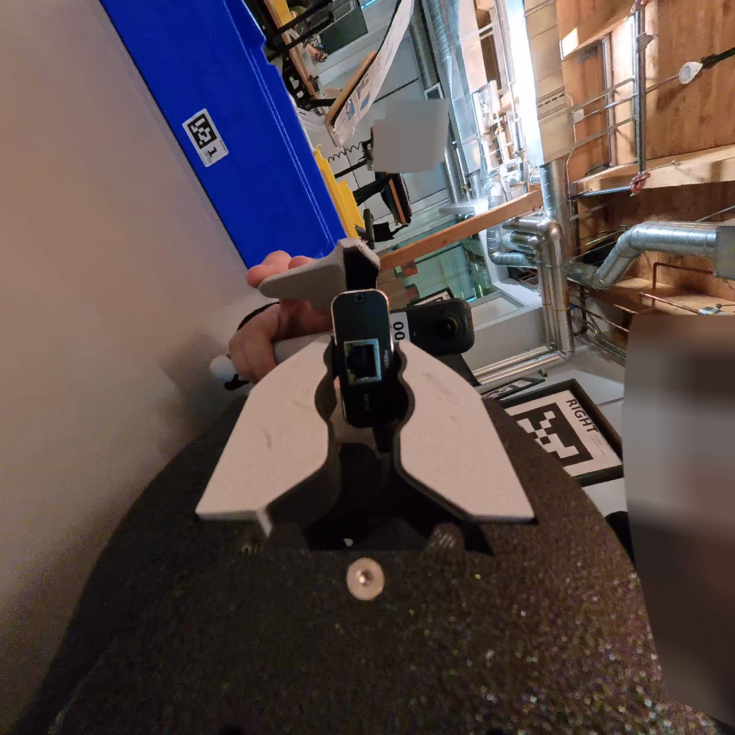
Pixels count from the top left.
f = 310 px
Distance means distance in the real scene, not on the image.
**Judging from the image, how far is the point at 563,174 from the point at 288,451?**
4189 millimeters

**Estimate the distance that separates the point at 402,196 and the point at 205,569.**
3019 millimeters

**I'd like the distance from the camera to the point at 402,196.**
2650 millimeters

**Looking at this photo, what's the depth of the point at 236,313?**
305 millimeters

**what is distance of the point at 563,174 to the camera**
3154 millimeters

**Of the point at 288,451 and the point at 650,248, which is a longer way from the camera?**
the point at 650,248

